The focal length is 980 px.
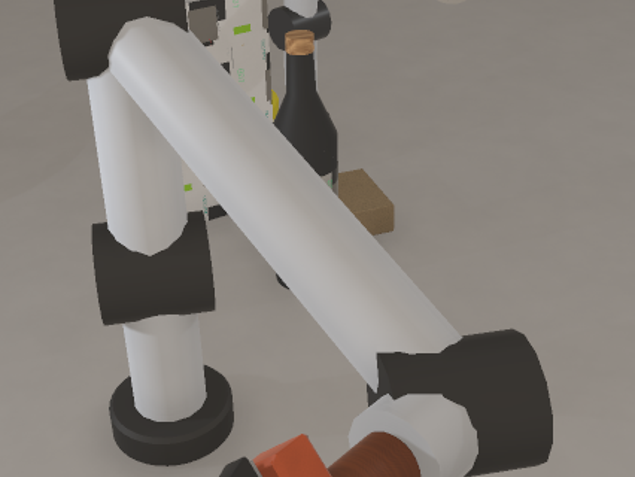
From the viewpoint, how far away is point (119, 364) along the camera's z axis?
103.7 cm

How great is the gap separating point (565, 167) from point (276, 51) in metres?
0.635

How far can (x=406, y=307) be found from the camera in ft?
2.122

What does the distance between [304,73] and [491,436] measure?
0.514 m

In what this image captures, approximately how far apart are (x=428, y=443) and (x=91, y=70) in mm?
383

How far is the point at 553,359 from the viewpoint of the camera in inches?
40.56

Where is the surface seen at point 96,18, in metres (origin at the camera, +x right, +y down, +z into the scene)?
(-0.165, -0.164, 0.720)

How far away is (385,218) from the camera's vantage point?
1.234 m

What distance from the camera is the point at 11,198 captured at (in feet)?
4.411

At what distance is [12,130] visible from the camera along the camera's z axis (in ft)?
5.028

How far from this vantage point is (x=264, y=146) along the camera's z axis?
689mm

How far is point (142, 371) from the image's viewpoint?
885 mm

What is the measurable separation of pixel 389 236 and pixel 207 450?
42.7 centimetres

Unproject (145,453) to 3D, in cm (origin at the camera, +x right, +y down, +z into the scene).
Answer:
(-15.8, 19.7, 90.2)

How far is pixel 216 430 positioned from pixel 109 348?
20.6cm

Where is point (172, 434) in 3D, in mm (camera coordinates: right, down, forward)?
(-132, 178, 896)

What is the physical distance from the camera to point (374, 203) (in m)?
1.232
